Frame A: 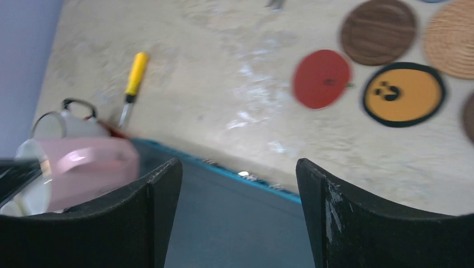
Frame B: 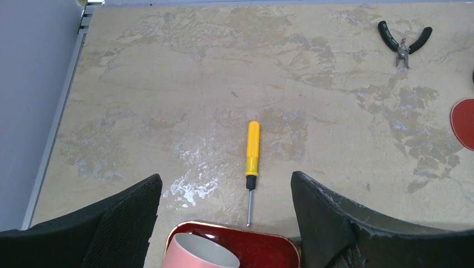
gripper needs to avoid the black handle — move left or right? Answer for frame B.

left

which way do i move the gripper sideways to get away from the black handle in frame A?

right

